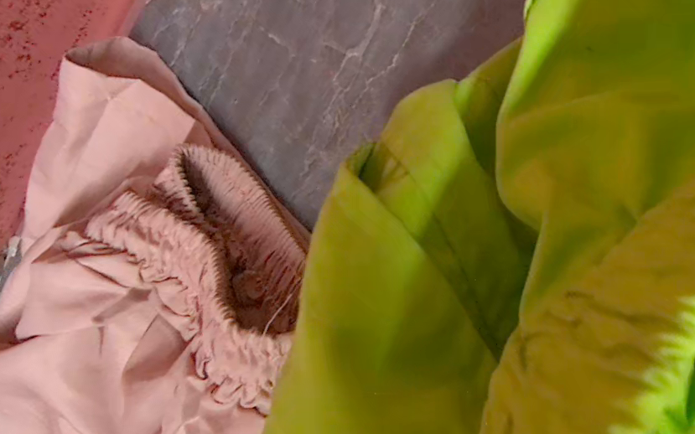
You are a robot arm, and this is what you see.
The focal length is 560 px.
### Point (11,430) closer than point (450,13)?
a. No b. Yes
a

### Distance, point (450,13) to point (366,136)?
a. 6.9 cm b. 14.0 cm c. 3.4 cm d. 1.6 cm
a

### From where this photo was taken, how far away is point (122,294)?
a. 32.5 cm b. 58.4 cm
a

